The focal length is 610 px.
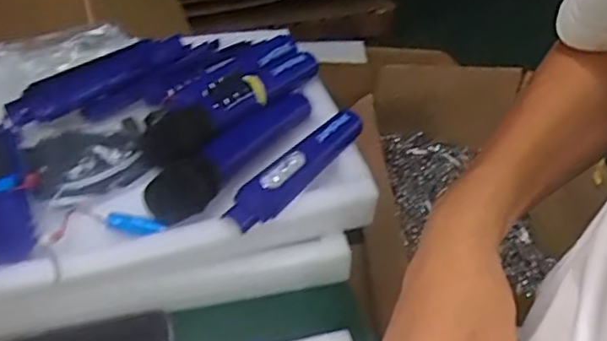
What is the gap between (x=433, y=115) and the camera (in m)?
1.145

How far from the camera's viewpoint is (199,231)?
494mm

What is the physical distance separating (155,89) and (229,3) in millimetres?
1544

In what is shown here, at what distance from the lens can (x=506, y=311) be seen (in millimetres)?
335

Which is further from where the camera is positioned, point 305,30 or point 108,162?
point 305,30

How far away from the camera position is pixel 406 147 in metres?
1.134

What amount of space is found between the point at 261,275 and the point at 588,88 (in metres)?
0.302

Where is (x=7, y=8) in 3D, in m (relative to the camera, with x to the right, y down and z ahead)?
(-0.610, -0.335, 1.241)

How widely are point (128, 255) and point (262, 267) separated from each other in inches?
4.60

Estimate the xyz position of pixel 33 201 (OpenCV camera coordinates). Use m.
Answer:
(-0.226, 0.026, 0.508)

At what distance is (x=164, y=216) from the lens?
1.664 ft

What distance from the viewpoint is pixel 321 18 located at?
2.271 meters

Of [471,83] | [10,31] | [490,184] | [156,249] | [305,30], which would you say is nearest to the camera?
[490,184]

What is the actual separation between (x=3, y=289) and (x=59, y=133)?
0.176m

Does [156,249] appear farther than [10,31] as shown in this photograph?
No

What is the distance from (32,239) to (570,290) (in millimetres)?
395

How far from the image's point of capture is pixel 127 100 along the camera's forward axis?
0.611 meters

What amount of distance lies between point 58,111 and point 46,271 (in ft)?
0.606

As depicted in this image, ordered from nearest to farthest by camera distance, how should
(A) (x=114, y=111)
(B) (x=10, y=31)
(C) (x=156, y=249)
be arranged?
(C) (x=156, y=249) → (A) (x=114, y=111) → (B) (x=10, y=31)

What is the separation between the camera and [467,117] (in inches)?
45.75

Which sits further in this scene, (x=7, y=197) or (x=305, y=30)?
(x=305, y=30)

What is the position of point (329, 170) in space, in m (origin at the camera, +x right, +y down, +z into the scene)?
(0.024, 0.000, 0.552)

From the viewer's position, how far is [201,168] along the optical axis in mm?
534
